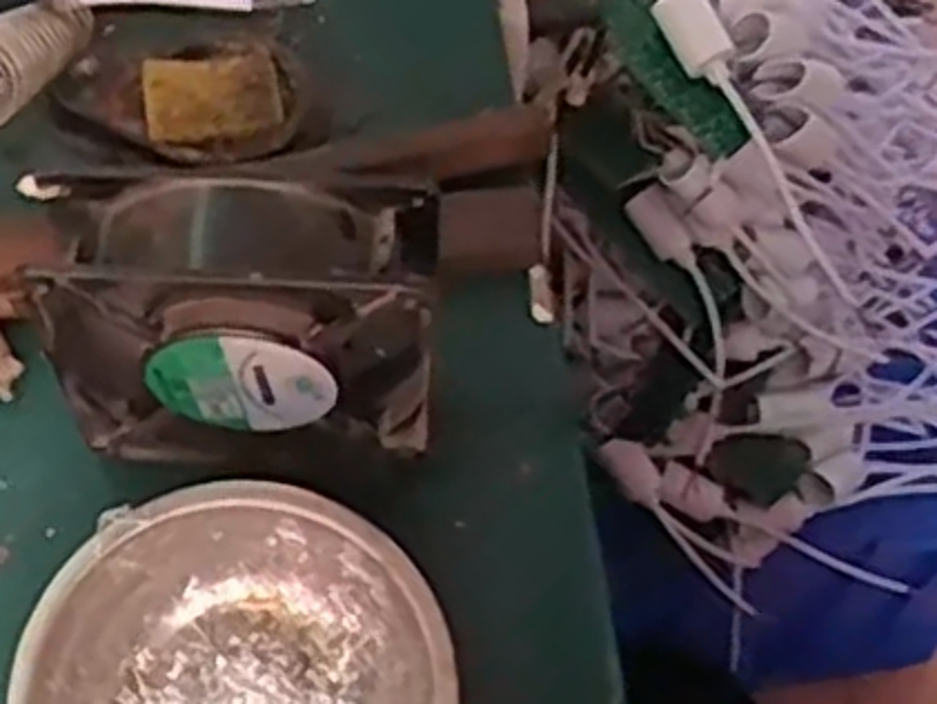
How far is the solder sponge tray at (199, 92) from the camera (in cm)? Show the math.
Edges: (54, 115), (309, 94)
Physical size ≈ 10.3 cm
Size in the image = √((309 − 54)² + (115 − 94)²) = 256 px
Focal length ≈ 1370 px
Depth = focal length × physical size / size in the image = 1370 × 10.3 / 256 = 55.1 cm
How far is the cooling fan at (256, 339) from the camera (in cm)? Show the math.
Edges: (31, 310), (434, 310)
Physical size ≈ 12.8 cm
Size in the image = 434 − 31 = 403 px
Depth = focal length × physical size / size in the image = 1370 × 12.8 / 403 = 43.5 cm
